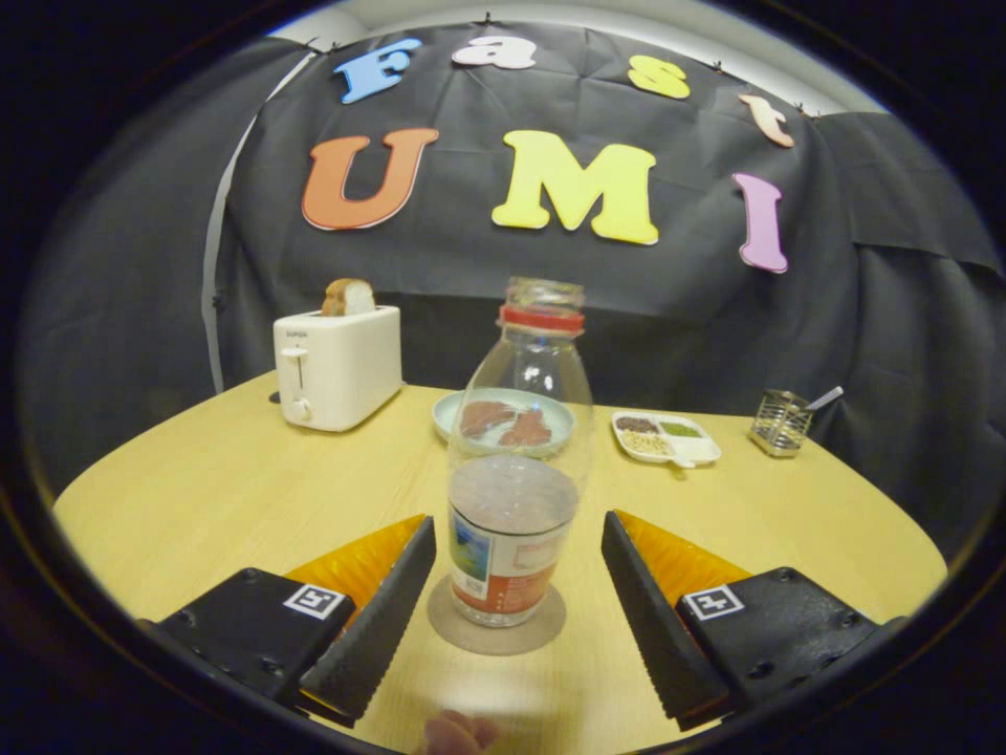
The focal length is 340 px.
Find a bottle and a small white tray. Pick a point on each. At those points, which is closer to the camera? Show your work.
Bottle: pixel (522, 433), depth: about 11.9 cm
Small white tray: pixel (694, 449), depth: about 42.3 cm
Compare the depths: 11.9 < 42.3
Closer to the camera: bottle
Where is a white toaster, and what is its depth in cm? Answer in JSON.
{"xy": [340, 363], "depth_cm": 36.9}
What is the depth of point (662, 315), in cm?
63.5
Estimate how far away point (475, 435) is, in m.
0.123
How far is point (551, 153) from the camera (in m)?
0.545
